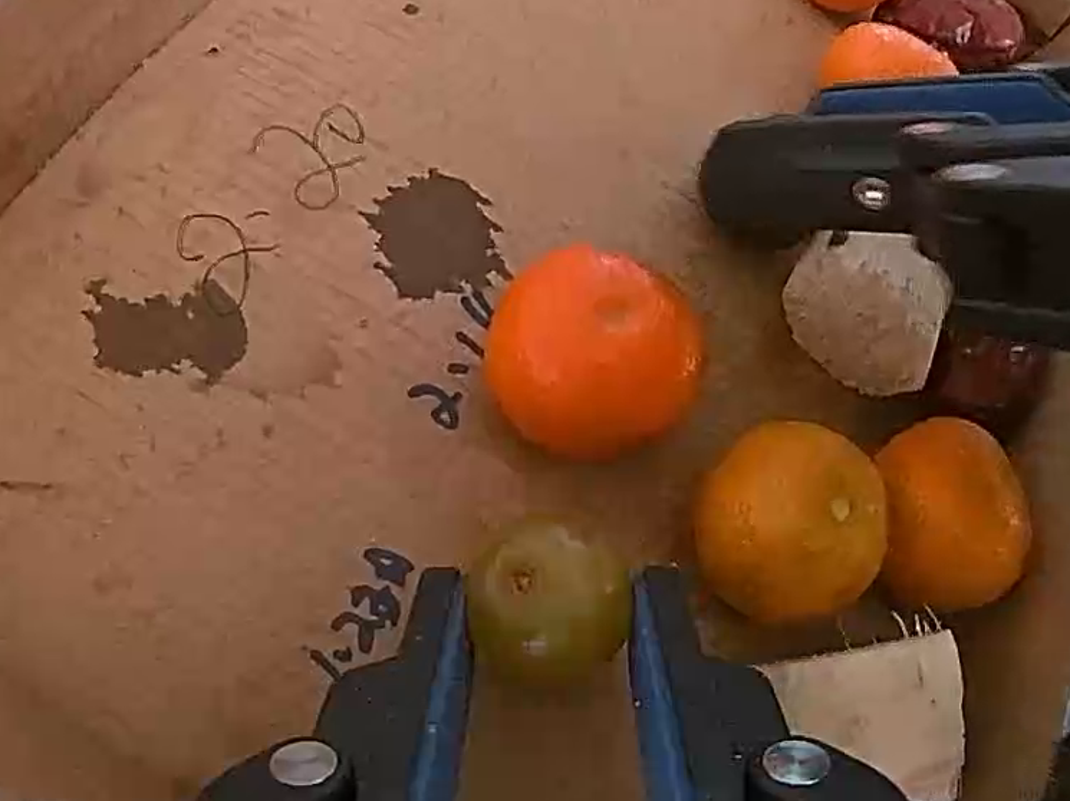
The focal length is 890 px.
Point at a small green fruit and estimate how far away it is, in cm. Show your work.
Pixel: (546, 597)
Edge pixels: (468, 600), (631, 600)
Apparent size = 631 - 468 = 163 px
Actual size ≈ 2.1 cm
Distance from the camera = focal length * actual size / apparent size = 890 * 2.1 / 163 = 11.5 cm
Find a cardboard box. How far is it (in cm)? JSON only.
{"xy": [134, 27], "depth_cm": 15.0}
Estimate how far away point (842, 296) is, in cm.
15.5
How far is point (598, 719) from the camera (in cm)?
13.2
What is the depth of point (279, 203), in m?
0.153
